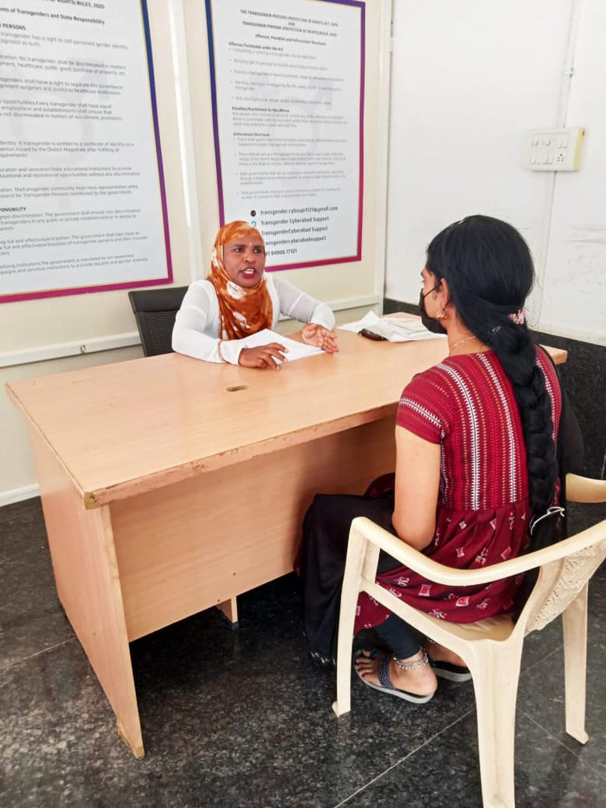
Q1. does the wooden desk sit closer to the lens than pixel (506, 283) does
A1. Nope.

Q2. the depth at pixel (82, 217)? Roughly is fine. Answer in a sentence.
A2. Pixel (82, 217) is at a depth of 2.9 metres.

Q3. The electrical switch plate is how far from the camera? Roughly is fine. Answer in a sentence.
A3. Relative to the camera, the electrical switch plate sits at a depth of 2.9 metres.

